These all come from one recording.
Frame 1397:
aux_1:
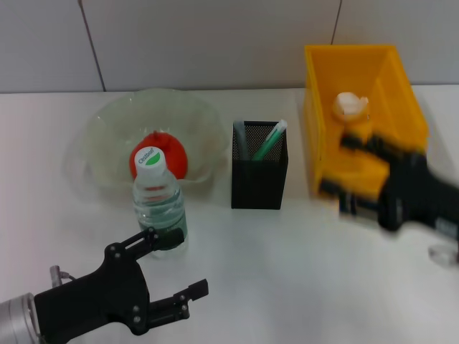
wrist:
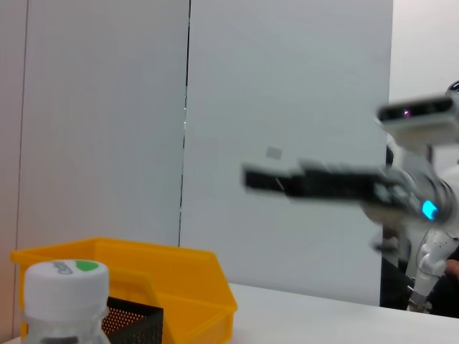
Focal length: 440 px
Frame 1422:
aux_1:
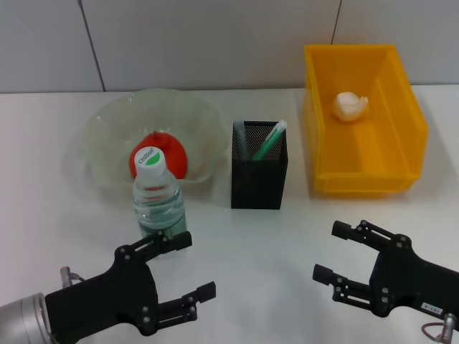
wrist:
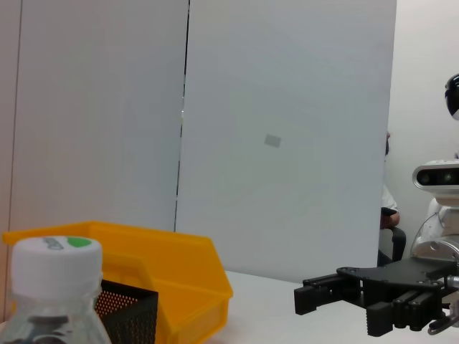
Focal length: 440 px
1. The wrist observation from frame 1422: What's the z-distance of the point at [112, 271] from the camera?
42.0cm
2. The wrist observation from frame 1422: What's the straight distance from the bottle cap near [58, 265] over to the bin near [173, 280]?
39.5cm
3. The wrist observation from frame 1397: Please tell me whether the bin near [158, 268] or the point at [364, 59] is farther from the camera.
the point at [364, 59]
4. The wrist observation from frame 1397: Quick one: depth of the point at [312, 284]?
83.5cm
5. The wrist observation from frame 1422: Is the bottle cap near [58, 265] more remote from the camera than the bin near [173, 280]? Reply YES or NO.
NO
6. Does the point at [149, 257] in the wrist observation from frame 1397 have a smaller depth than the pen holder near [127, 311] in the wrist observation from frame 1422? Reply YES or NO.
NO
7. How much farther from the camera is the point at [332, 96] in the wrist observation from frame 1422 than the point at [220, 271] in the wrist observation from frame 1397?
28.9cm
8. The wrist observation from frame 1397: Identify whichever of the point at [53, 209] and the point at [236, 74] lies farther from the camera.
the point at [236, 74]
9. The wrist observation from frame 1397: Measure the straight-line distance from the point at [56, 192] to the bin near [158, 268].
19.1cm
